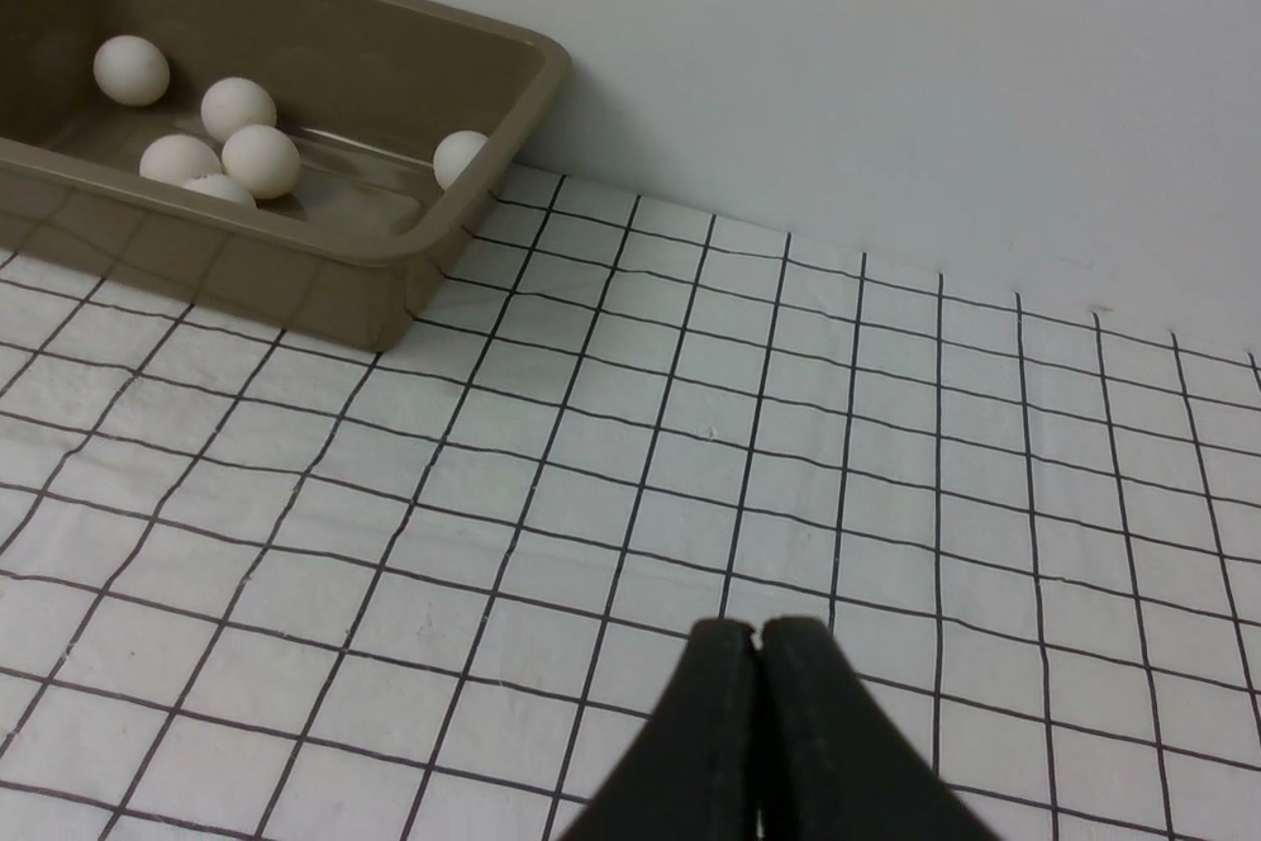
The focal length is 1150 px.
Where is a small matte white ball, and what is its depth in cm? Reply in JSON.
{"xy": [129, 63], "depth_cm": 66.7}
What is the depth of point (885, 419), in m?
0.602
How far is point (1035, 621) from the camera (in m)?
0.521
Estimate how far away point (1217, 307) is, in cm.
68.3
